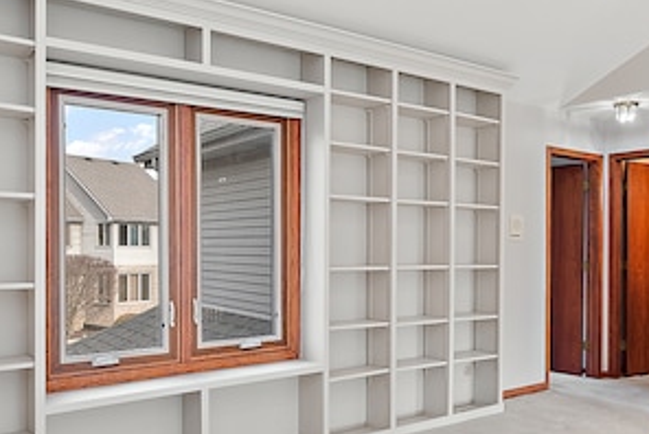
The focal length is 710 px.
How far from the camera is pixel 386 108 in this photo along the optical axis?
4.46m

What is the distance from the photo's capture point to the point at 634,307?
20.9 ft

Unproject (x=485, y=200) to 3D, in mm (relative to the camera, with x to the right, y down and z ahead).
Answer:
(1169, -115, 5147)

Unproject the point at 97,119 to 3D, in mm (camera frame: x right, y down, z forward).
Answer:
(-1130, -483, 3561)

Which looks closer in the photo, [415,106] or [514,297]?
[415,106]

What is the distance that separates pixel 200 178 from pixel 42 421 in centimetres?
150

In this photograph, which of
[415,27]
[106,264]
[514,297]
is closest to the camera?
[106,264]

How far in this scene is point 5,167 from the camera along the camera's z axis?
3.17m

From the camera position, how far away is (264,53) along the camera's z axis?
411 cm

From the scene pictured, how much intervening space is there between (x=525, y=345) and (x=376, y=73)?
8.39ft

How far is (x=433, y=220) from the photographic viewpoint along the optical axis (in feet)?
16.1

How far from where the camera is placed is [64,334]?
343 cm

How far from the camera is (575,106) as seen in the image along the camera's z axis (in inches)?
228

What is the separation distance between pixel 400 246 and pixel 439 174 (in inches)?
22.9

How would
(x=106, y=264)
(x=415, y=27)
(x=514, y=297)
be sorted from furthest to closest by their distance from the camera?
(x=514, y=297) > (x=415, y=27) > (x=106, y=264)

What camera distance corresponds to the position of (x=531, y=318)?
223 inches

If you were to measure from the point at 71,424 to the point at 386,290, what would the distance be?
2.00 meters

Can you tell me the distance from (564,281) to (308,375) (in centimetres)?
337

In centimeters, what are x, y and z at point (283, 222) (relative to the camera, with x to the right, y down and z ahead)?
(-24, 4, 424)

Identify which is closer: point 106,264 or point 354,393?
point 106,264

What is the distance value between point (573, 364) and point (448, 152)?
9.53 ft

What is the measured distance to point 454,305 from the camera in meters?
5.04
